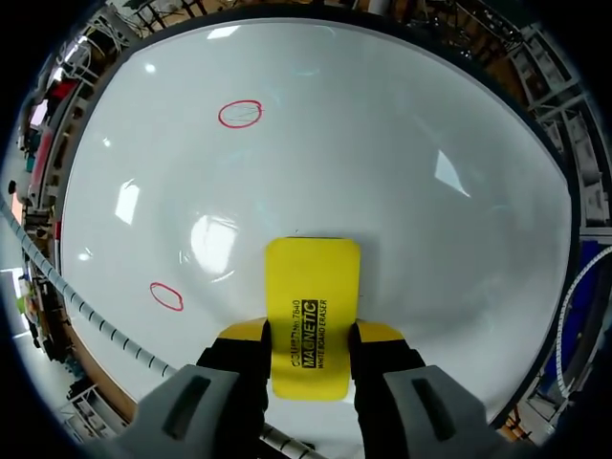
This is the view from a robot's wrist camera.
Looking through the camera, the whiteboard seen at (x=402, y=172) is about 124 millimetres away.
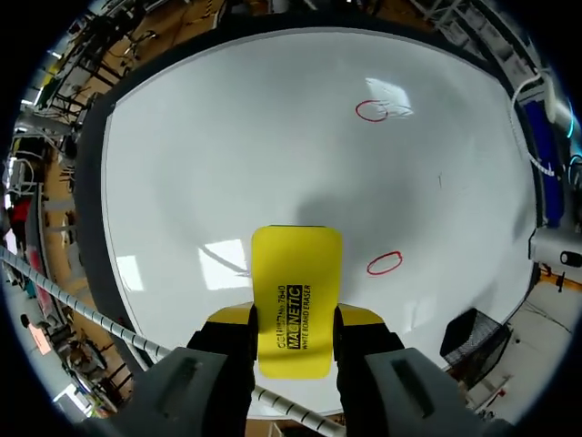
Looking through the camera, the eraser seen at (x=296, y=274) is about 95 millimetres away.
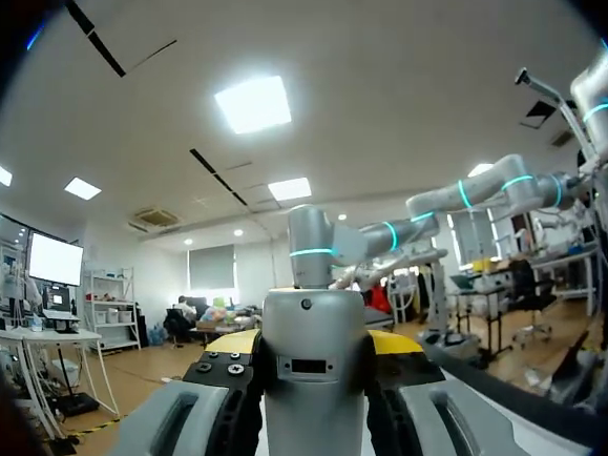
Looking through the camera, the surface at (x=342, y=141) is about 2524 millimetres away.
